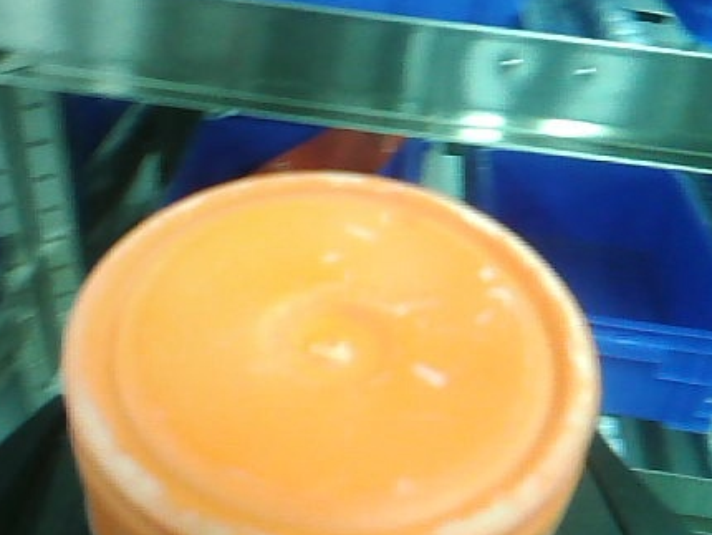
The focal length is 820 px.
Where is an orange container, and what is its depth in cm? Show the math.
Pixel: (330, 380)
Opposite edges: (68, 409), (596, 409)
Size in the image = 596 − 68 = 528 px
True size ≈ 4.9 cm
Distance from the camera = focal length × true size / size in the image = 820 × 4.9 / 528 = 7.6 cm
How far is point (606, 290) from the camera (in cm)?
115.2
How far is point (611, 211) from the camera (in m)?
1.19
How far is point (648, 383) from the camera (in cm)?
94.6
